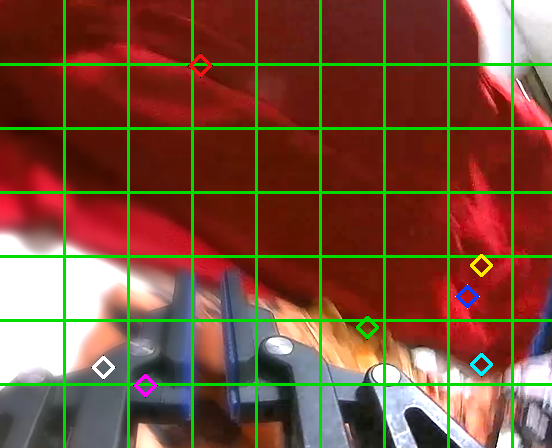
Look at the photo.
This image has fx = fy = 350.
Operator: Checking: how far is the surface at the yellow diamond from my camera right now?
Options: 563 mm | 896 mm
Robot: 563 mm
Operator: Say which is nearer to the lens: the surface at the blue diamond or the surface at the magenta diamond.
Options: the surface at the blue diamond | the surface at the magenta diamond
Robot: the surface at the magenta diamond
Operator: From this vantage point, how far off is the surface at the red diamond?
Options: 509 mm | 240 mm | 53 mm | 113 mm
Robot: 240 mm
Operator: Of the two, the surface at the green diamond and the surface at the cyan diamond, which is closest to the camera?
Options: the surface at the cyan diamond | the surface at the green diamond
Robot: the surface at the green diamond
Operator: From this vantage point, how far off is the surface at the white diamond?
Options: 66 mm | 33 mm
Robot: 66 mm
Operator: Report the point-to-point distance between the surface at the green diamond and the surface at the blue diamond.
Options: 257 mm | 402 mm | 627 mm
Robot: 257 mm
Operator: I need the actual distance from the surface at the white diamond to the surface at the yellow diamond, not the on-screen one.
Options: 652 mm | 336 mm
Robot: 652 mm
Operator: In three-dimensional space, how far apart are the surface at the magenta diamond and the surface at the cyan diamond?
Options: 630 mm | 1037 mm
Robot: 630 mm
